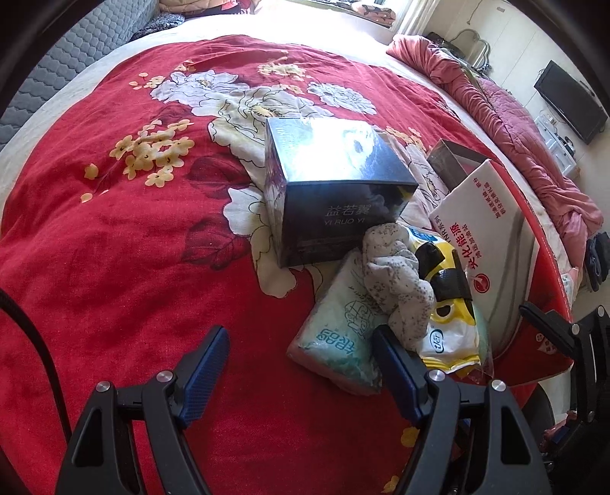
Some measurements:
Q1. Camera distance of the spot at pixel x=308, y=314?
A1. 13.7 cm, roughly.

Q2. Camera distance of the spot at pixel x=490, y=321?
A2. 13.7 cm, roughly.

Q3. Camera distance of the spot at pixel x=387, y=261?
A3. 10.6 cm, roughly.

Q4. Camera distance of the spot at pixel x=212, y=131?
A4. 17.5 cm, roughly.

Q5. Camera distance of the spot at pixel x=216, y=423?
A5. 9.5 cm, roughly.

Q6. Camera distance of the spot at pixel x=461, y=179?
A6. 21.3 cm, roughly.

